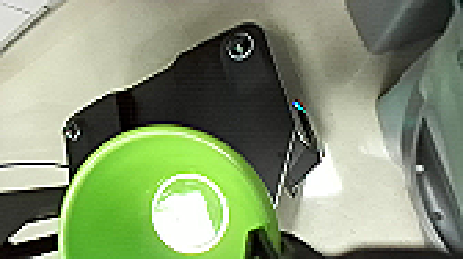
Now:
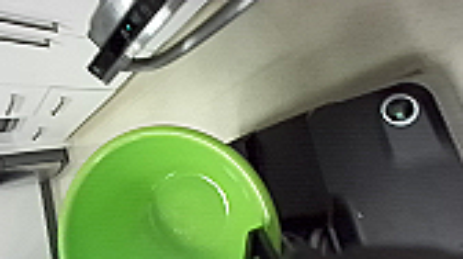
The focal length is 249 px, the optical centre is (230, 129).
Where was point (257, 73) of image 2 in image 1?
[143, 40]
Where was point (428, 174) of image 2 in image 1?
[258, 100]
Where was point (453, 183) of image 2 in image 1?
[274, 104]
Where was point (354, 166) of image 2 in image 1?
[205, 101]
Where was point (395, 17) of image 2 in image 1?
out of view
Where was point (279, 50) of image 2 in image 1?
[165, 19]
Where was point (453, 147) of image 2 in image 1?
[274, 74]
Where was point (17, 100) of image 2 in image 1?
out of view
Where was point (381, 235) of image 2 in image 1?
hidden
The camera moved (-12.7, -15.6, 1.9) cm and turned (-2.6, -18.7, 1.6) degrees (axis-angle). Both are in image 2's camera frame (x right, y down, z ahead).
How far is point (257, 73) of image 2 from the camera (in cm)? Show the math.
In image 1: (143, 40)
Lens distortion: small
With the camera's turn undone = (143, 40) rotated by (2.6, 18.7, -1.6) degrees = (224, 34)
Shift in y = 34 - 73 = -39 px
Pixels from centre = 34 - 129 = -95 px
Depth = (focal length · move down - pixels from centre · move ahead) / shift = (249 · (-15.6) - (-95) · 1.9) / (-39) = (-3884.4 - (-180.5)) / (-39) = -3703.9 / (-39) = 95.0 cm
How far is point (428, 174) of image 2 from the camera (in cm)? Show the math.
In image 1: (258, 100)
Lens distortion: small
With the camera's turn undone = (258, 100) rotated by (2.6, 18.7, -1.6) degrees = (346, 83)
Shift in y = 83 - 174 = -91 px
Pixels from centre = 83 - 129 = -46 px
Depth = (focal length · move down - pixels from centre · move ahead) / shift = (249 · (-15.6) - (-46) · 1.9) / (-91) = (-3884.4 - (-87.4)) / (-91) = -3797 / (-91) = 41.7 cm
